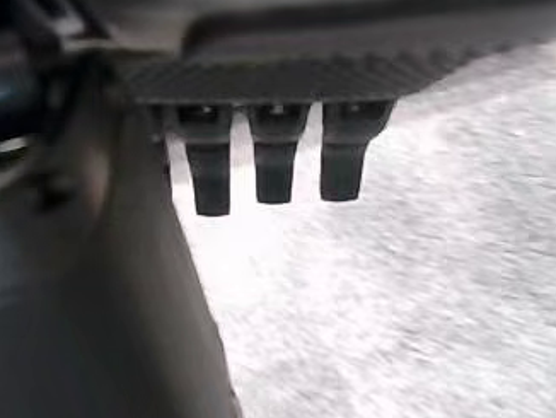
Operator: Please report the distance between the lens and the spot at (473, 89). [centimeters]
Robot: The estimated depth of the spot at (473, 89) from the camera is 64.4 centimeters.
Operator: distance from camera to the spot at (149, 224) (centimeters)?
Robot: The z-distance from the camera to the spot at (149, 224) is 6.6 centimeters.
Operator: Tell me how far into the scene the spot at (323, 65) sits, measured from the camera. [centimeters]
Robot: The range from the camera to the spot at (323, 65) is 7.1 centimeters.
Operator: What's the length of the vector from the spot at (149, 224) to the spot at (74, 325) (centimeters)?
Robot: The distance separating the spot at (149, 224) and the spot at (74, 325) is roughly 1.6 centimeters.
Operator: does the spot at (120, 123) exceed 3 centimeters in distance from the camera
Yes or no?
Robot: yes
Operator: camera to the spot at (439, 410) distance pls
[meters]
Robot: Measured from the camera, the spot at (439, 410) is 0.433 meters away.
